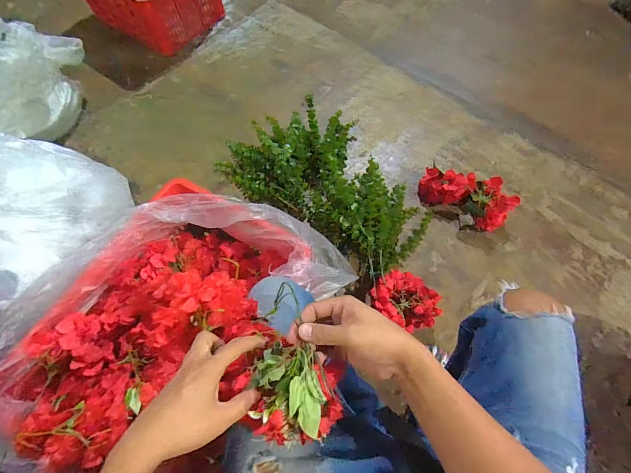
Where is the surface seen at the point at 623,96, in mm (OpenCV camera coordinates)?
(1328, -606, 1408)

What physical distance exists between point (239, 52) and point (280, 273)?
134.2 centimetres

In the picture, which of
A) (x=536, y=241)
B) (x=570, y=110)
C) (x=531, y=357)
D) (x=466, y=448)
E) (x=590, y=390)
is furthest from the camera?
(x=570, y=110)

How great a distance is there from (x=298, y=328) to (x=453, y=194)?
870 mm

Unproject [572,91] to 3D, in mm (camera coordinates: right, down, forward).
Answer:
(1255, -709, 1596)

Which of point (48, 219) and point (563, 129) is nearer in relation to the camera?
point (48, 219)

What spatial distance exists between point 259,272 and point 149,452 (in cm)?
52.5

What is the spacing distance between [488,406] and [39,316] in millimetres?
869

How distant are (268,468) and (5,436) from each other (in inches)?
20.53

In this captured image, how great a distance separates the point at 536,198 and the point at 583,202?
13.6cm

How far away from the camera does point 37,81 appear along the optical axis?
125.4cm

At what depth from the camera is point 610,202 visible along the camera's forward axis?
3.566ft

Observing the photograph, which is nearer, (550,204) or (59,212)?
(59,212)

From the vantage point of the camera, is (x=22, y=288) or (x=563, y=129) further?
(x=563, y=129)

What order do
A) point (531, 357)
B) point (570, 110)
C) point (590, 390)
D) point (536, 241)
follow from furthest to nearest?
point (570, 110)
point (536, 241)
point (590, 390)
point (531, 357)

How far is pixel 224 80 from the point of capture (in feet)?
4.81

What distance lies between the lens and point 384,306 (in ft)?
2.91

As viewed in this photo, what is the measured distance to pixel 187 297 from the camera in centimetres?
45.5

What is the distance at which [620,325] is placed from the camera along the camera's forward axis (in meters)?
0.92

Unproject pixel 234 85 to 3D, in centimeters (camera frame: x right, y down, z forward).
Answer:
(-36.3, -67.5, 146.2)

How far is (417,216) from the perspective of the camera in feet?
3.57

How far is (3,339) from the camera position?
65.3 centimetres

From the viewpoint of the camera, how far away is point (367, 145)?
1242mm
